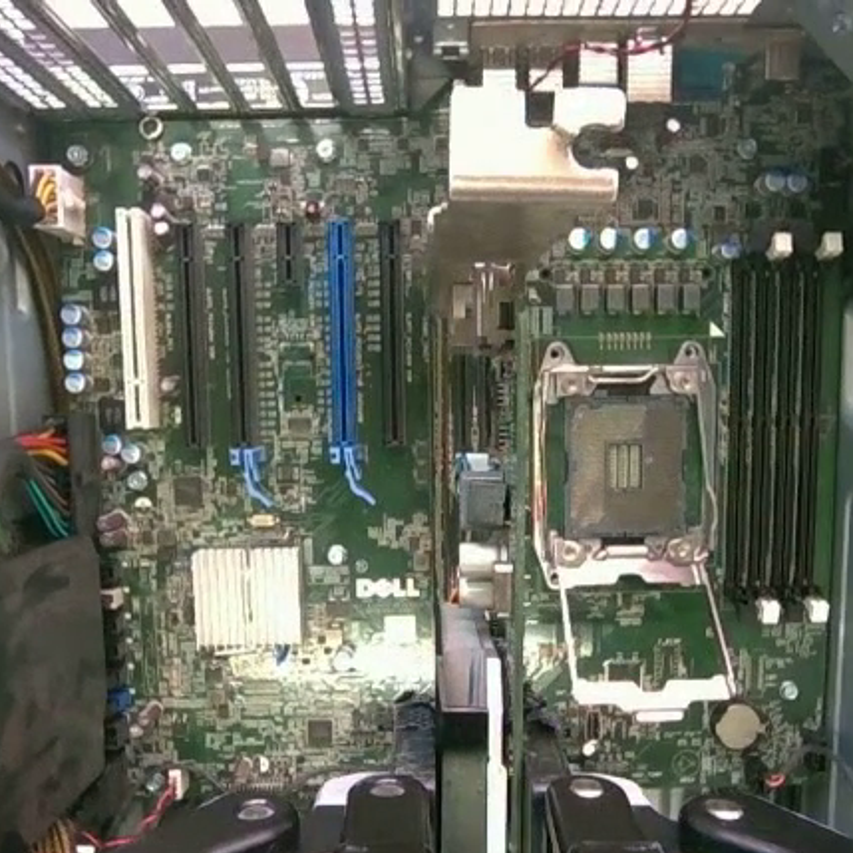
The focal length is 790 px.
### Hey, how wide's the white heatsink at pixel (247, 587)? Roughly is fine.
Around 5 cm.

